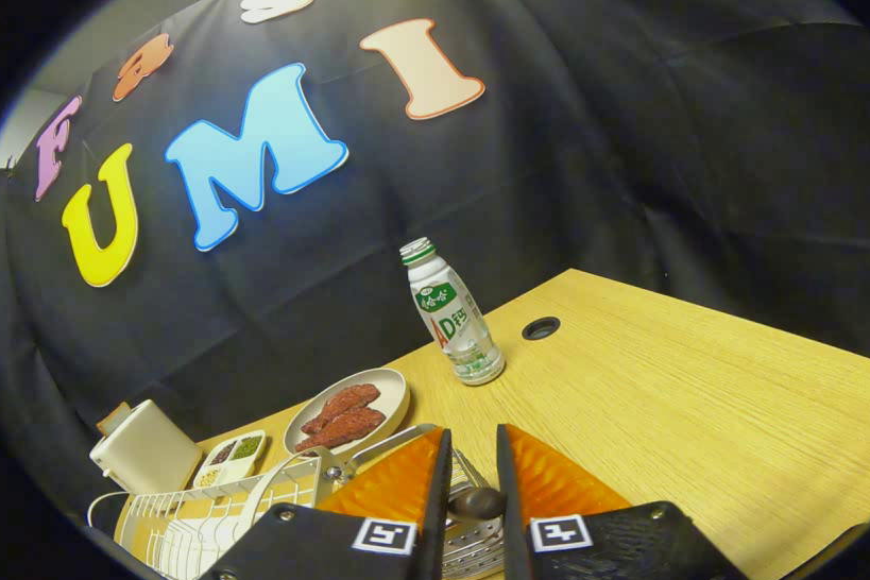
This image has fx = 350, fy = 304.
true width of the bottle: 5.7cm
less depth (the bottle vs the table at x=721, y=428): the table
